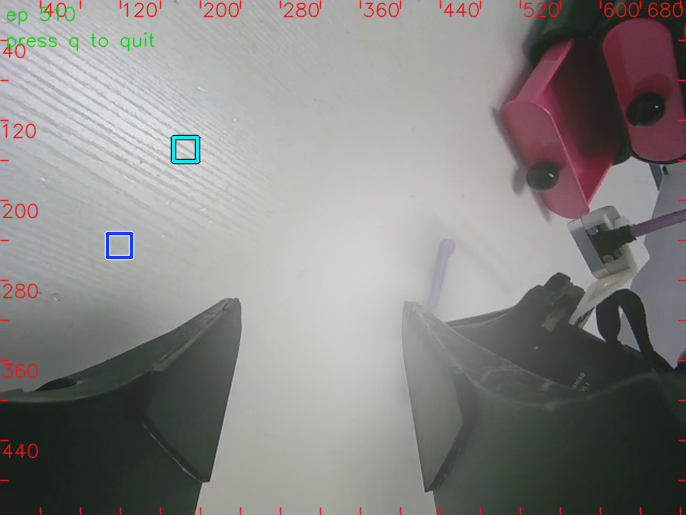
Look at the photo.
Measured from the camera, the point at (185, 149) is 9 inches away.
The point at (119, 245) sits 9 inches from the camera.
